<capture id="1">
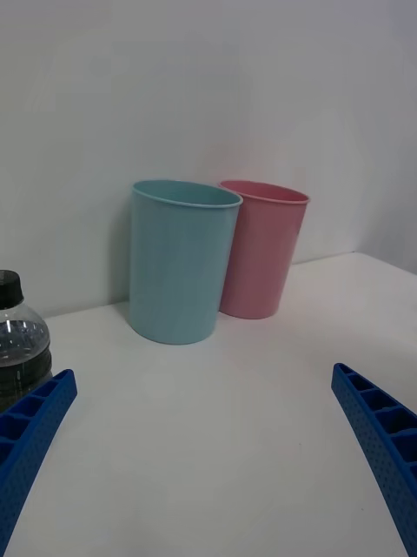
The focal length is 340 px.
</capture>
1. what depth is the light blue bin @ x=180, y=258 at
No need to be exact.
46 cm
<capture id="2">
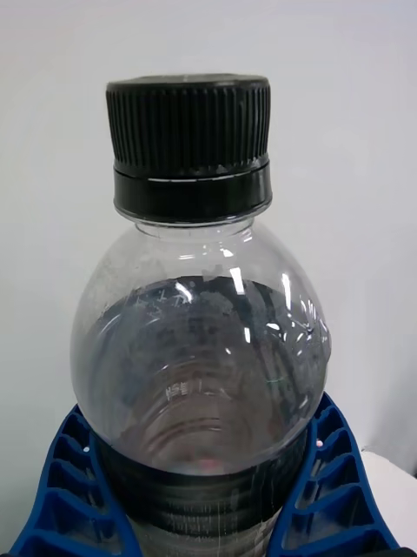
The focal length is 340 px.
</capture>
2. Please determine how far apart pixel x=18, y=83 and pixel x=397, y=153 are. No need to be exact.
50 cm
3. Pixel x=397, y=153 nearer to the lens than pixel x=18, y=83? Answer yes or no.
no
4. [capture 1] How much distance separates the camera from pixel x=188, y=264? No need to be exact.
47 cm
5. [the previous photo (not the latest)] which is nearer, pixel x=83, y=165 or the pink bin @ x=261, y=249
pixel x=83, y=165
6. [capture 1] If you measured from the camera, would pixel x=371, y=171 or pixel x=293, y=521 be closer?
pixel x=293, y=521
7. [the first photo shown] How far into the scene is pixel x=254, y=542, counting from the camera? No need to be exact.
28 cm
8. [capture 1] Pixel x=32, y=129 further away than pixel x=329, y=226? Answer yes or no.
no
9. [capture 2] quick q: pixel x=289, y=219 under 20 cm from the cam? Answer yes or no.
no
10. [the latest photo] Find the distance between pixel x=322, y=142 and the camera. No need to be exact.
41 cm
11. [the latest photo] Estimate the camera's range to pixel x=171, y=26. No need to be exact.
28 cm
